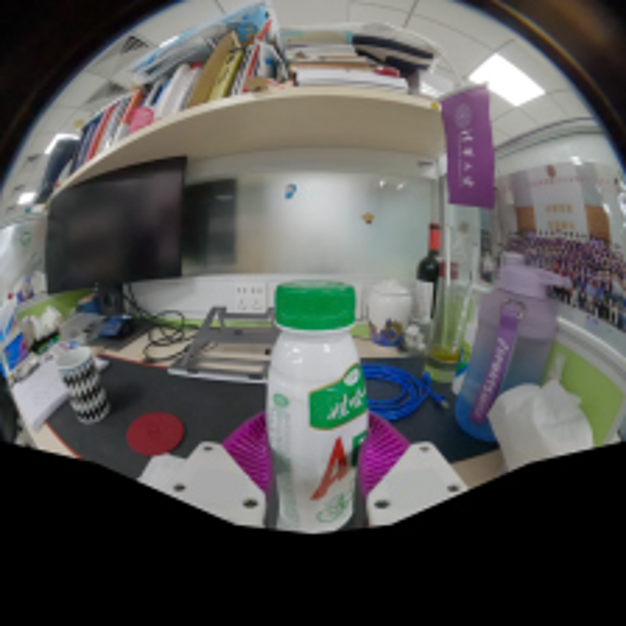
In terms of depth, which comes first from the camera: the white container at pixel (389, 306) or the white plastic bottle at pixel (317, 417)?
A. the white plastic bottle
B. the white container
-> A. the white plastic bottle
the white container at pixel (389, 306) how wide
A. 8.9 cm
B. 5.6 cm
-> A. 8.9 cm
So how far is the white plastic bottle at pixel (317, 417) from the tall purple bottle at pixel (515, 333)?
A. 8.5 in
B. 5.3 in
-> A. 8.5 in
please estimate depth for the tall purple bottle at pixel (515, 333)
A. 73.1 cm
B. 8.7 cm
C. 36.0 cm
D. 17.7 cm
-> D. 17.7 cm
